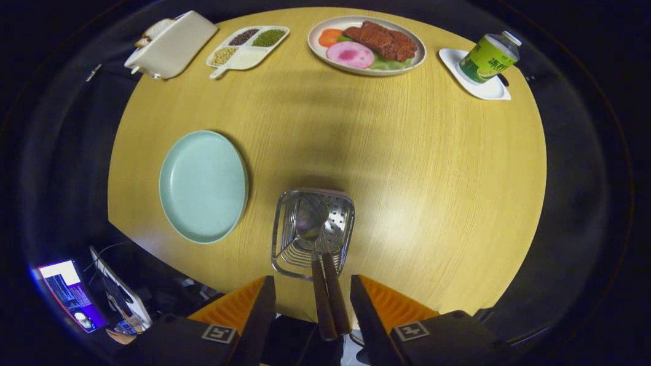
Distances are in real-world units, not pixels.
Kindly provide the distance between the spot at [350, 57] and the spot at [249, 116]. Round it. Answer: around 8 in
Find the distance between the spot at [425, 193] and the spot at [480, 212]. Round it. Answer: around 4 in
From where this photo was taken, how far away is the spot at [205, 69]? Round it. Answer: around 12 in
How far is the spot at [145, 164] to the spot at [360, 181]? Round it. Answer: around 18 in
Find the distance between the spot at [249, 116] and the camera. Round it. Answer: around 12 in
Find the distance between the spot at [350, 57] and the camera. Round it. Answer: around 10 in
